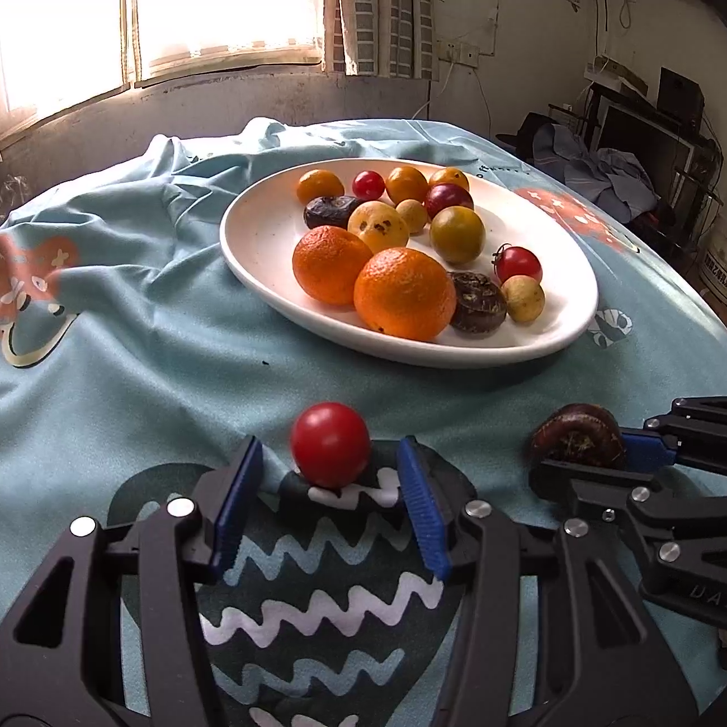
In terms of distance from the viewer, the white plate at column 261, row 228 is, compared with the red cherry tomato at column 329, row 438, farther.
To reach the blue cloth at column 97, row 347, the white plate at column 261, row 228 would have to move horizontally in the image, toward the left.
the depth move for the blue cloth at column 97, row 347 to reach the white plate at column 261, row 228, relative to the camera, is farther
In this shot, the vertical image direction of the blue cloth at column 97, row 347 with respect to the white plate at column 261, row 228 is down.
